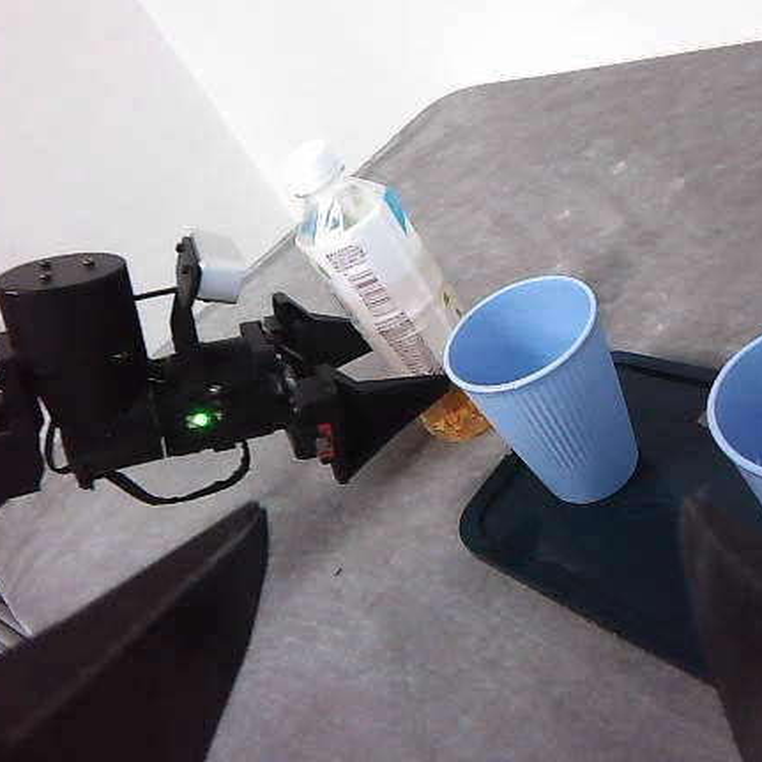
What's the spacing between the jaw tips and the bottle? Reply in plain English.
The separation between the fingertips and the bottle measures 312 mm.

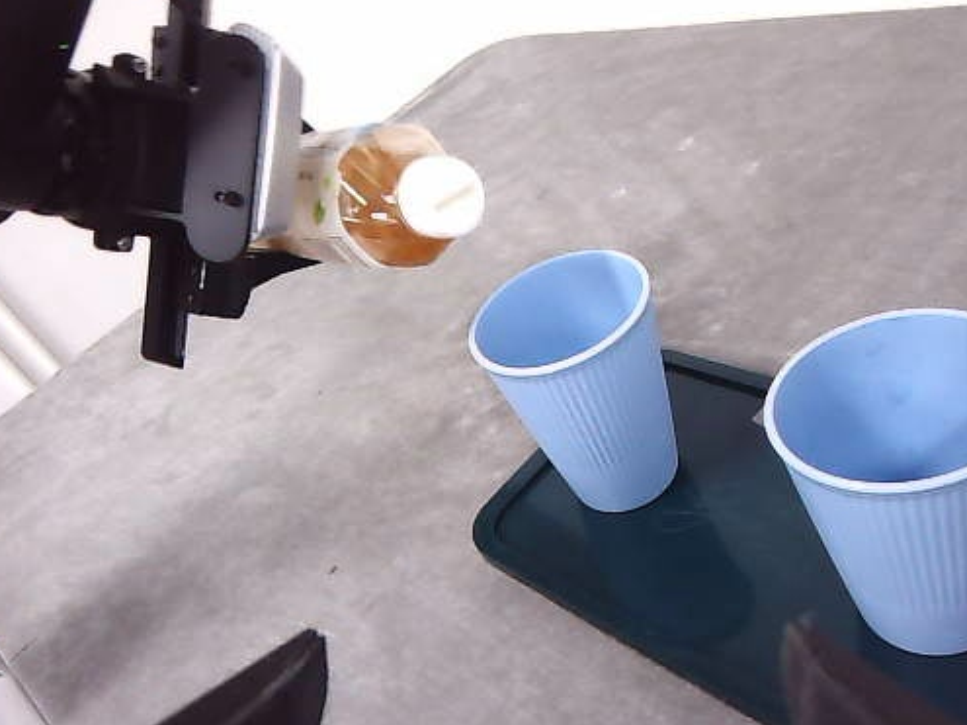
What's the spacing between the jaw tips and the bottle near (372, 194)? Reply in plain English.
The separation between the fingertips and the bottle near (372, 194) measures 217 mm.

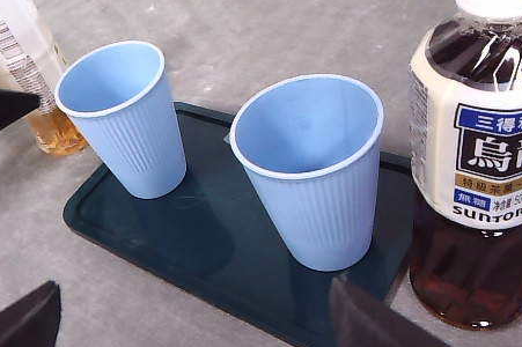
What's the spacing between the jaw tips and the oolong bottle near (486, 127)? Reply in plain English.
The separation between the fingertips and the oolong bottle near (486, 127) measures 129 mm.

